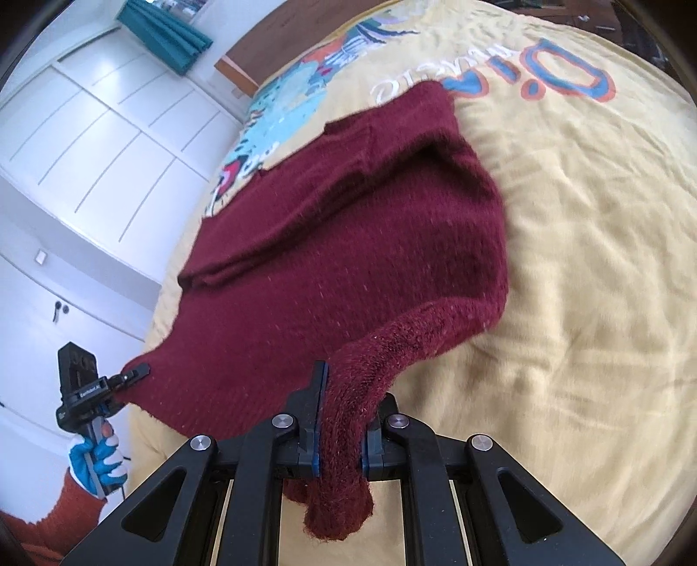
[INFO] sensor-to-point (488, 496) distance: 45 millimetres
[INFO] depth reading for point (295, 106): 678 millimetres
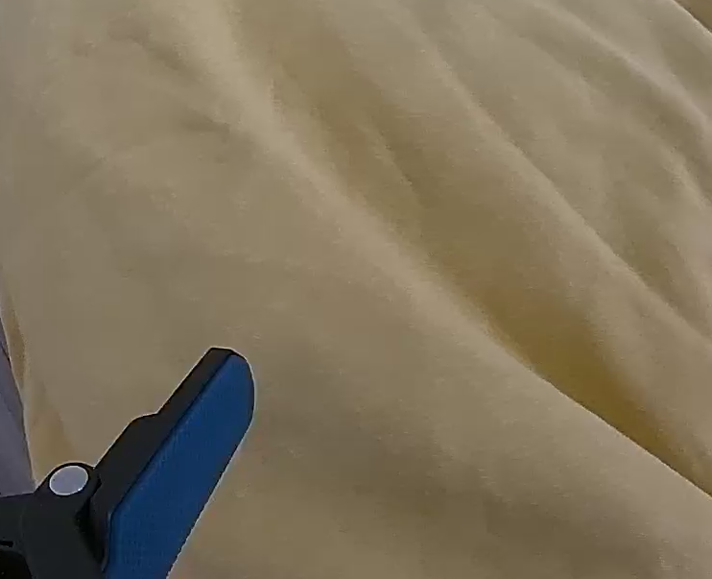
[INFO] sensor-to-point (306, 348) distance: 143 millimetres
[INFO] depth reading for point (511, 250): 160 millimetres
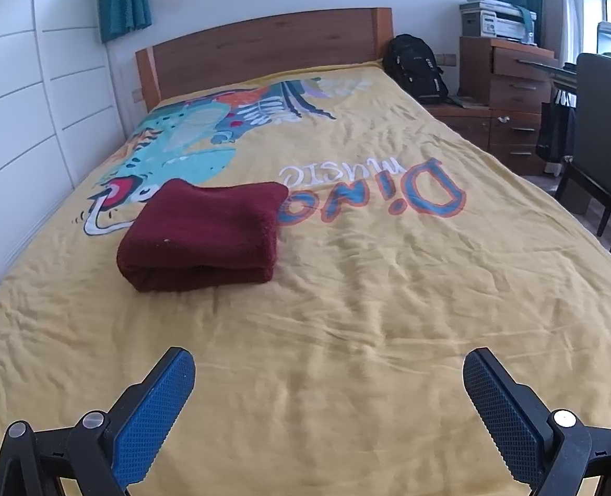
[INFO] sensor-to-point (149, 189) distance: 768 millimetres
[INFO] depth reading for point (389, 443): 244 millimetres
